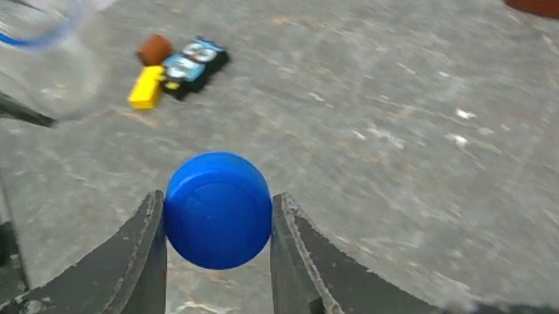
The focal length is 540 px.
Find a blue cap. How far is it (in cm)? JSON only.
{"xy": [216, 202], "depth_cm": 13.6}
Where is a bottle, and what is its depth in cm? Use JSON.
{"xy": [9, 14], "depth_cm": 15.8}
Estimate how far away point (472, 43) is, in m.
0.437
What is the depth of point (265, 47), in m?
0.542
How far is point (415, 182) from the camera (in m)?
0.375
